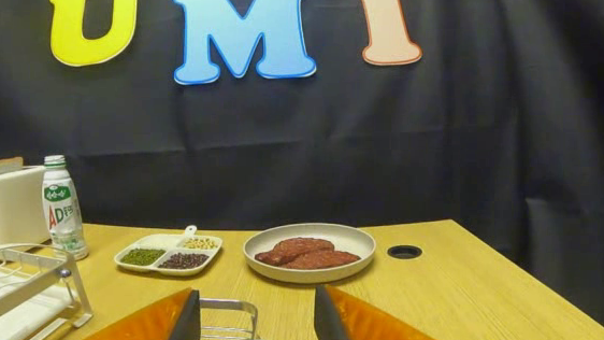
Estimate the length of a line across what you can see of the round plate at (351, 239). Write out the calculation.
Actual size ≈ 19.9 cm
Edge pixels: (244, 253), (373, 253)
Apparent size = 373 - 244 = 129 px
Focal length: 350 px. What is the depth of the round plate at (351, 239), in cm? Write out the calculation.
Distance from the camera = focal length × actual size / apparent size = 350 × 19.9 / 129 = 54.0 cm
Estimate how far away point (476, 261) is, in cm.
42.9
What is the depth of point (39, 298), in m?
0.318
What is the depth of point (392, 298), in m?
0.371
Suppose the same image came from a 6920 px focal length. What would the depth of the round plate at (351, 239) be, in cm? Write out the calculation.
Distance from the camera = focal length × actual size / apparent size = 6920 × 19.9 / 129 = 1067.5 cm
